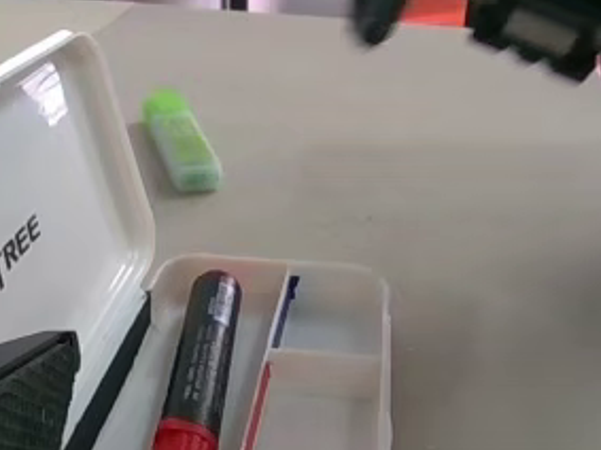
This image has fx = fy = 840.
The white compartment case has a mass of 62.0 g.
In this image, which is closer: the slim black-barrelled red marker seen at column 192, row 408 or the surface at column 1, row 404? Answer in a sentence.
It's the surface at column 1, row 404.
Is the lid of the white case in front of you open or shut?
Open
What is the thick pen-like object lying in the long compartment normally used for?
Writing or marking
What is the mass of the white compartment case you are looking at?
The white compartment case has a mass of 62.0 g.
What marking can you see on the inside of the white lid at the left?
It has black capital letters printed on it, with "REE" readable at the end.
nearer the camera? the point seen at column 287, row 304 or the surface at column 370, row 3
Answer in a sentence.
I'd say the surface at column 370, row 3.
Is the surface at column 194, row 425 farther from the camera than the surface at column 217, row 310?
nope
